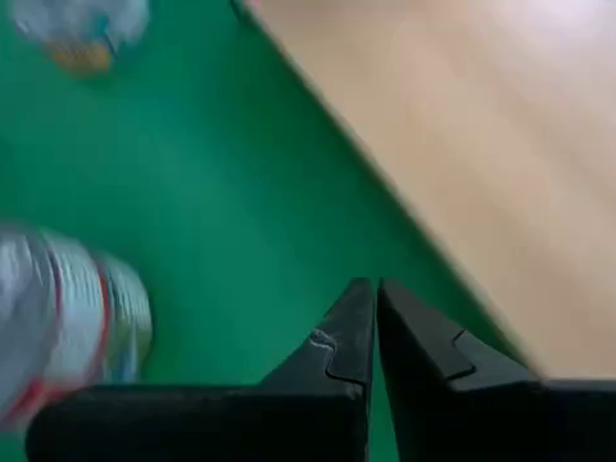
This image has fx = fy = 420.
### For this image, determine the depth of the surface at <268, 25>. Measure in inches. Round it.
8 in

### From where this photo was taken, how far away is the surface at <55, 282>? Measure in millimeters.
169 mm

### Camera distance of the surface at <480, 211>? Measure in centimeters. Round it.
15 cm

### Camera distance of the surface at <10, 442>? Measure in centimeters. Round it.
22 cm

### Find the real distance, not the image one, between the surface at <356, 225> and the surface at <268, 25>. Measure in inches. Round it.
4 in

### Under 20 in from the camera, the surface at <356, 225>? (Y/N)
Y

